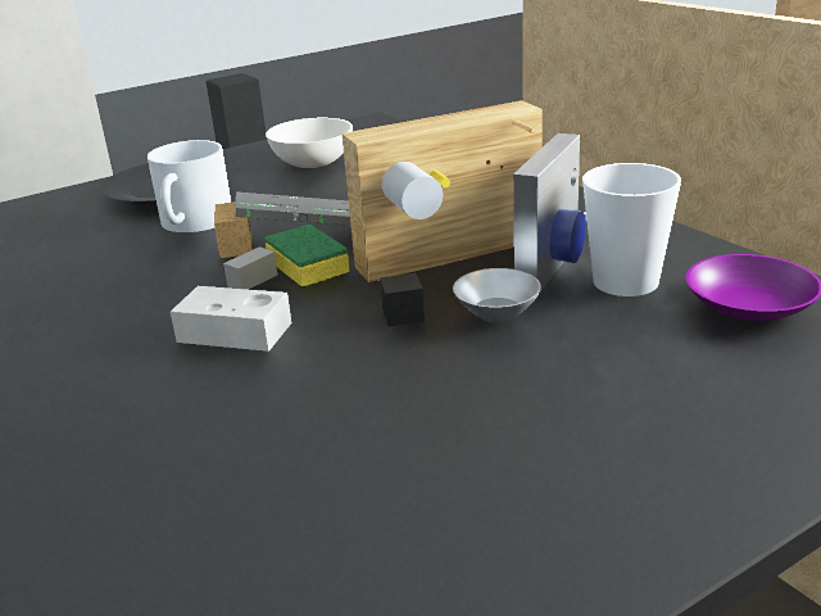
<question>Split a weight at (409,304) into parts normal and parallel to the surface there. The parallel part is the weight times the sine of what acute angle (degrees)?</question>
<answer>90 deg</answer>
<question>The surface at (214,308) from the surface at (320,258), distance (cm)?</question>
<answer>14.0 cm</answer>
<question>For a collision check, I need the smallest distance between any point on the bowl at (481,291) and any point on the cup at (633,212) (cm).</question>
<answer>6.8 cm</answer>
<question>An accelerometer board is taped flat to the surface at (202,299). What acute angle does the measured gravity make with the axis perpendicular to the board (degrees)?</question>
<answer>1 deg</answer>
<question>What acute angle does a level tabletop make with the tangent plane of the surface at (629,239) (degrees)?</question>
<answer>83 deg</answer>
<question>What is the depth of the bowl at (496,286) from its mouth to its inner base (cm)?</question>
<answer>2.3 cm</answer>
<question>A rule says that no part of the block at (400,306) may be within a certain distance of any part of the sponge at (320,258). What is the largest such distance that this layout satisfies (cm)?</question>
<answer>9.6 cm</answer>
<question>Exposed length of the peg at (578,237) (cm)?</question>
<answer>2.1 cm</answer>
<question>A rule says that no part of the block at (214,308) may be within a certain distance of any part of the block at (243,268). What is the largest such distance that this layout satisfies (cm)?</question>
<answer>5.4 cm</answer>
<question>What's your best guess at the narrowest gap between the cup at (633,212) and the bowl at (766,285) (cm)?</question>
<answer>2.6 cm</answer>
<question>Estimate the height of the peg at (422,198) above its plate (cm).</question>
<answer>5.3 cm</answer>
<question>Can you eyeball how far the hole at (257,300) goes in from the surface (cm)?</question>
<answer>0.5 cm</answer>
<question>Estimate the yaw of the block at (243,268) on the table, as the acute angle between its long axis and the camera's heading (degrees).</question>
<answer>42 deg</answer>
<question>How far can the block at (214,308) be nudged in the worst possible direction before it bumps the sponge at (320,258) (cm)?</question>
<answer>7.4 cm</answer>
